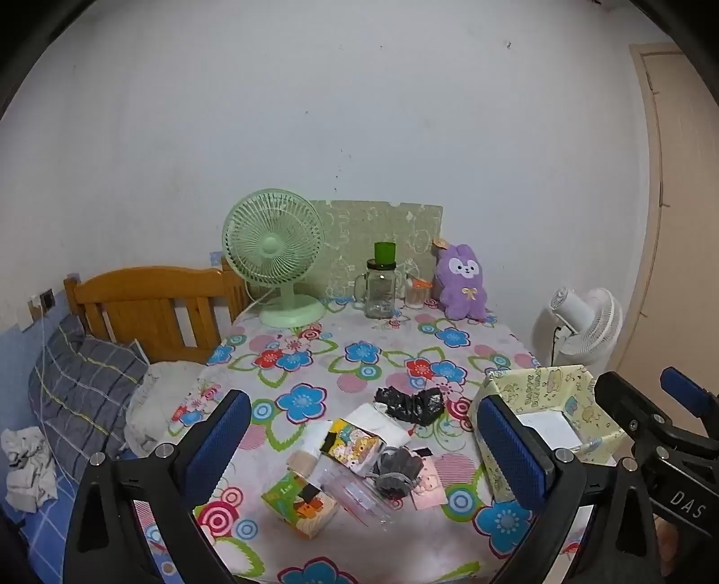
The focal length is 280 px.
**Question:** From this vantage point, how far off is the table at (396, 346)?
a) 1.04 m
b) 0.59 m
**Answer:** b) 0.59 m

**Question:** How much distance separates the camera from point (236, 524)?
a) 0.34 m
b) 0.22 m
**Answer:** b) 0.22 m

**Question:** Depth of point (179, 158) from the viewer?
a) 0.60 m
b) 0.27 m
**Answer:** a) 0.60 m

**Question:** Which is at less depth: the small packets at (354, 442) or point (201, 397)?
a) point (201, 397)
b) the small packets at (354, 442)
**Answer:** b) the small packets at (354, 442)

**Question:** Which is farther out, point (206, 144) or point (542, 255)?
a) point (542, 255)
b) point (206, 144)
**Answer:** a) point (542, 255)

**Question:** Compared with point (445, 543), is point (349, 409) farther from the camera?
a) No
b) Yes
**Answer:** b) Yes

